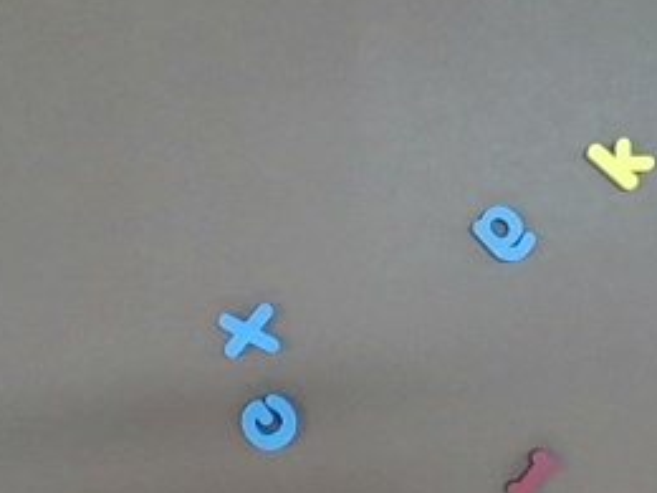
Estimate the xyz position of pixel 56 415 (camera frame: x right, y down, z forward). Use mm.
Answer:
(-161, 100, 574)

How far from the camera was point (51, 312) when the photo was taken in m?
0.574

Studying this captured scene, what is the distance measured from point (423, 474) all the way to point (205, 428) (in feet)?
0.427

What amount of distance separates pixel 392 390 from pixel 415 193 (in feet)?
0.370

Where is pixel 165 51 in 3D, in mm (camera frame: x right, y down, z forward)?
(-91, -107, 570)

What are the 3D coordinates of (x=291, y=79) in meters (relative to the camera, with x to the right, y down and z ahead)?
(-0.020, -0.091, 0.566)

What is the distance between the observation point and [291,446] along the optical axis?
56.4 cm

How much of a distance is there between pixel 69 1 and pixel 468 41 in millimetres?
224

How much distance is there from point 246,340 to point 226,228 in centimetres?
6.4

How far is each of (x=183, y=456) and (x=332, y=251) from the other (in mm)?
149

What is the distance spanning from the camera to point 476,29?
0.559 m

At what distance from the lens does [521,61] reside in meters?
0.557

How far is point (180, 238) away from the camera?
22.42 inches

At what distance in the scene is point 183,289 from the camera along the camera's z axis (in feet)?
1.868

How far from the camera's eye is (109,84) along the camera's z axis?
572 millimetres

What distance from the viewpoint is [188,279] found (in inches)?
22.40

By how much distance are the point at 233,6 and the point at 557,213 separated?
214mm

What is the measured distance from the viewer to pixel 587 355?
0.553 m
